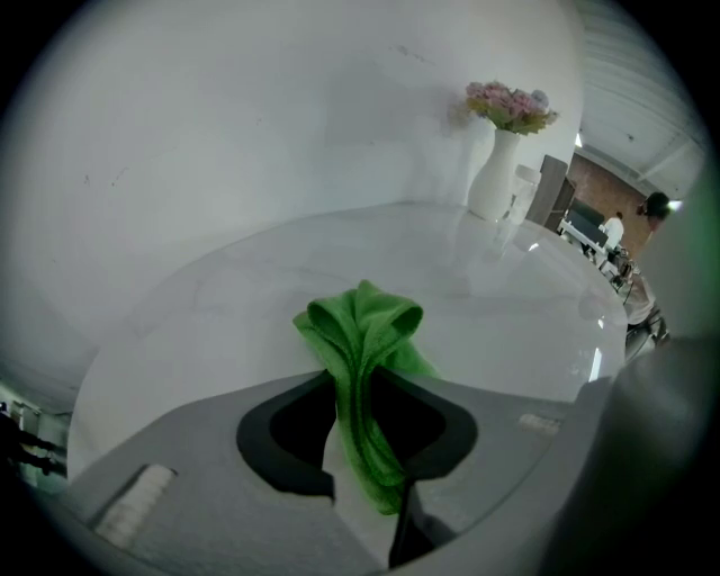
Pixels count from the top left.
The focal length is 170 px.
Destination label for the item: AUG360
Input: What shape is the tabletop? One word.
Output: Round
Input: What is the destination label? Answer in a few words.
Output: AUG360
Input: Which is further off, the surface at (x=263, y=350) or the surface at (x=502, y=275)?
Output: The surface at (x=502, y=275)
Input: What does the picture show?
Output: A gripper holds a green cloth over a glossy white table, with a vase of flowers near the wall and people in the background.
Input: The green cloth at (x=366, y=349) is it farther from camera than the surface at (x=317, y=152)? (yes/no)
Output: No
